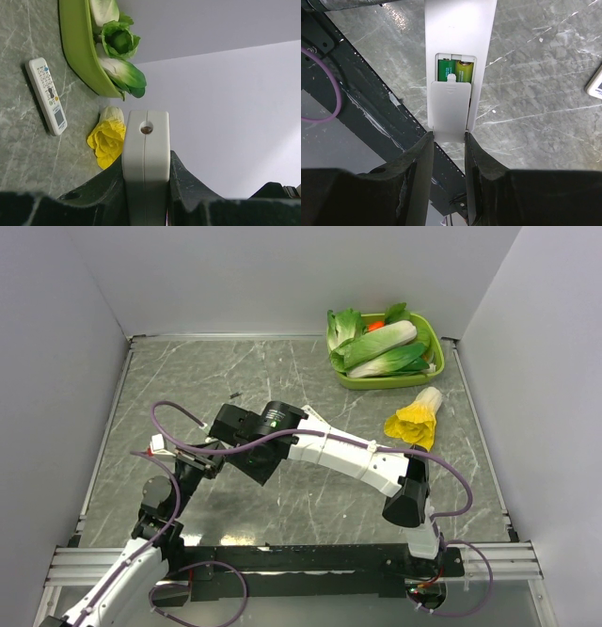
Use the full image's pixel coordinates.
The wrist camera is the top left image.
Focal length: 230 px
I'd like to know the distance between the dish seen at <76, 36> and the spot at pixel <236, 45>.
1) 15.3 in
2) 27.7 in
2)

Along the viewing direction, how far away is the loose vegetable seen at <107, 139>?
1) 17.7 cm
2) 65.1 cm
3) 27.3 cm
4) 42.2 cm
2)

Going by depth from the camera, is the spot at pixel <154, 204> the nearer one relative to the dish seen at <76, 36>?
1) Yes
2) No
1)

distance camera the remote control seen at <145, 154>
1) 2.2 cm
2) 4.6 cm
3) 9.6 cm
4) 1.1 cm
3)

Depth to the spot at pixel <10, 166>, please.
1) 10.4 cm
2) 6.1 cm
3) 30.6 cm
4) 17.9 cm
3)

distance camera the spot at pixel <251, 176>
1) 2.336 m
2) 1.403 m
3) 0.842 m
3)

